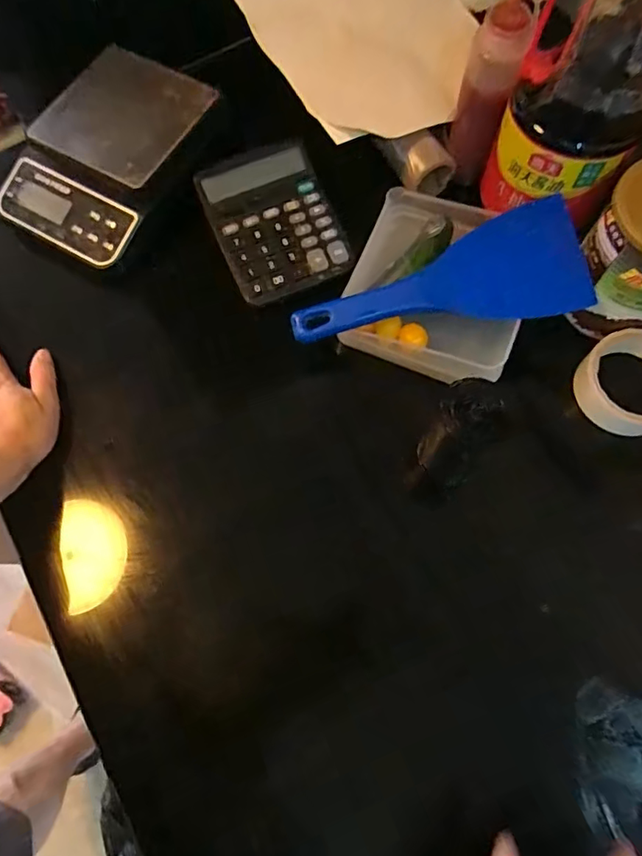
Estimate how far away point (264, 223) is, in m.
0.503
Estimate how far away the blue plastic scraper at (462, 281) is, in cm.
45.2
